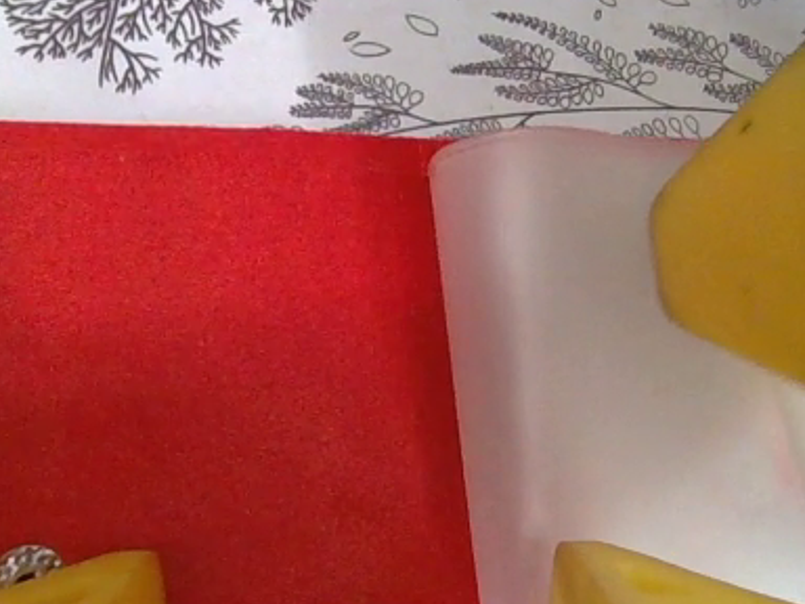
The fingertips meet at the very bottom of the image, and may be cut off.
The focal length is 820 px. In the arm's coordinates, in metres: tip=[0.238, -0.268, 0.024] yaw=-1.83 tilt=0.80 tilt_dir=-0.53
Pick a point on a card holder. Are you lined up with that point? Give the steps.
Card holder: pixel (168, 393)
Going straight down, the gripper lands at: (340, 585)
Error right in the picture: about -0.023 m
Error up in the picture: about 0.023 m
Picture right, in the arm's axes = (cos(yaw), sin(yaw)) = (cos(-1.83), sin(-1.83)) = (-0.256, -0.967)
Picture up, in the arm's axes = (-sin(yaw), cos(yaw)) = (0.967, -0.256)
Move = error right * picture right + error up * picture up = -0.023 * (-0.256, -0.967) + 0.023 * (0.967, -0.256) = (0.028, 0.016) m
Target = tip + move = (0.238, -0.268) + (0.028, 0.016) = (0.266, -0.252) m
Distance to move = sqrt(0.028^2 + 0.016^2) = 0.032 m
Lined up (within 0.02 m)? 0.032 >= 0.02, so no
